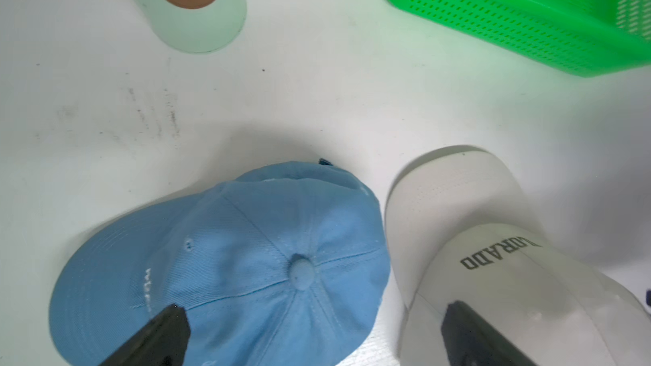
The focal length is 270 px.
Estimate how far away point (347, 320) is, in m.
0.179
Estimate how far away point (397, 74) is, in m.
0.320
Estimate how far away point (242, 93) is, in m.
0.293
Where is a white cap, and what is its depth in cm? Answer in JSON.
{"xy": [572, 319], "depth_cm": 17.9}
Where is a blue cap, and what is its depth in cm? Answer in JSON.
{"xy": [264, 252], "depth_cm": 16.3}
